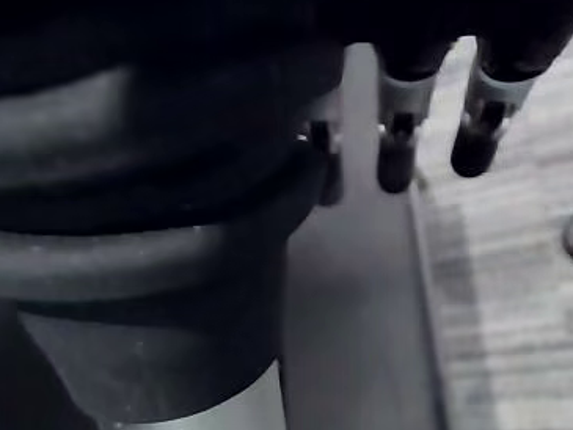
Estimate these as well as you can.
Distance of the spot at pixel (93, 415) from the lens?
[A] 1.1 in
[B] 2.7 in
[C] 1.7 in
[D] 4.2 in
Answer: [B] 2.7 in
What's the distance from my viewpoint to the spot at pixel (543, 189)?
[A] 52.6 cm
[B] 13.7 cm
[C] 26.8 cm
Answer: [A] 52.6 cm
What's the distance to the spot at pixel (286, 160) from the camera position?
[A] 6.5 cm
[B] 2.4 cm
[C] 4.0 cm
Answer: [A] 6.5 cm
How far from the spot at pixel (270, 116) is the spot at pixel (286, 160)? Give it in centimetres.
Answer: 0.8 cm
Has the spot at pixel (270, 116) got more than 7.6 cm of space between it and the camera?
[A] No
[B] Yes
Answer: [A] No
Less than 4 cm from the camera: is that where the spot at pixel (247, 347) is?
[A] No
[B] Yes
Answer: [A] No
